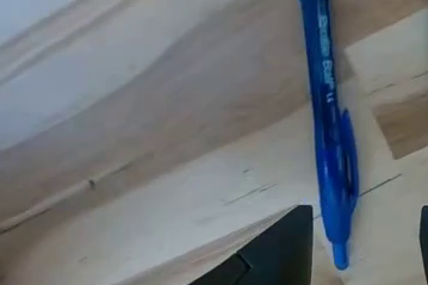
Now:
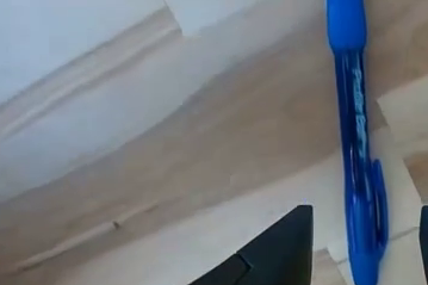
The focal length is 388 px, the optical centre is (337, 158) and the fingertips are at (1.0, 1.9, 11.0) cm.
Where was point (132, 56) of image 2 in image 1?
[107, 11]
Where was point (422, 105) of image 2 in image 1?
[388, 54]
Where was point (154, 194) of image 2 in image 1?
[128, 152]
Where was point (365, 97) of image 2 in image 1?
[332, 43]
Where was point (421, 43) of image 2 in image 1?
out of view
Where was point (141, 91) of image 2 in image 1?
[116, 45]
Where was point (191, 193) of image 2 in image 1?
[166, 149]
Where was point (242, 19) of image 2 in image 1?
out of view
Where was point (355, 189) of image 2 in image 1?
[325, 142]
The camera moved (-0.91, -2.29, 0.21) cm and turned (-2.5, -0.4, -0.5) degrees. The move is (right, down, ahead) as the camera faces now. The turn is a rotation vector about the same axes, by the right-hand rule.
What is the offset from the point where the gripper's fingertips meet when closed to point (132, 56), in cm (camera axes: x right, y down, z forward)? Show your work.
In image 1: (107, 11)
Lens distortion: small
Corrected for the turn = (107, 11) rotated by (2.5, 0.4, 0.5) degrees = (108, -10)
Disparity in y = -10 - 56 = -66 px
Pixels from centre = -10 - 158 = -168 px
Depth = (focal length * move down - pixels from centre * move ahead) / disparity = (388 * (-2.29) - (-168) * 0.21) / (-66) = (-888.52 - (-35.28)) / (-66) = -853.24 / (-66) = 12.9 cm
Right of the camera = (x - centre x) * depth / focal length = (132 - 337) * 12.9 / 388 = -6.8 cm
Down from the camera = (y - centre y) * depth / focal length = (56 - 158) * 12.9 / 388 = -3.4 cm
Offset = (right, down, depth) - fingertips = (-6.8, -3.4, 12.9) - (1.0, 1.9, 11.0) = (-7.8, -5.3, 1.9) cm
Would the fingertips close on that exact spot? no
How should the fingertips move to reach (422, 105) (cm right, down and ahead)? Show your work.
In image 1: (388, 54)
Lens distortion: small
Corrected for the turn = (388, 54) rotated by (2.5, 0.4, 0.5) degrees = (392, 36)
Disparity in y = 36 - 105 = -69 px
Pixels from centre = 36 - 158 = -122 px
Depth = (focal length * move down - pixels from centre * move ahead) / disparity = (388 * (-2.29) - (-122) * 0.21) / (-69) = (-888.52 - (-25.62)) / (-69) = -862.9 / (-69) = 12.5 cm
Right of the camera = (x - centre x) * depth / focal length = (422 - 337) * 12.5 / 388 = 2.7 cm
Down from the camera = (y - centre y) * depth / focal length = (105 - 158) * 12.5 / 388 = -1.7 cm
Offset = (right, down, depth) - fingertips = (2.7, -1.7, 12.5) - (1.0, 1.9, 11.0) = (1.7, -3.6, 1.5) cm
Would the fingertips close on that exact spot? no
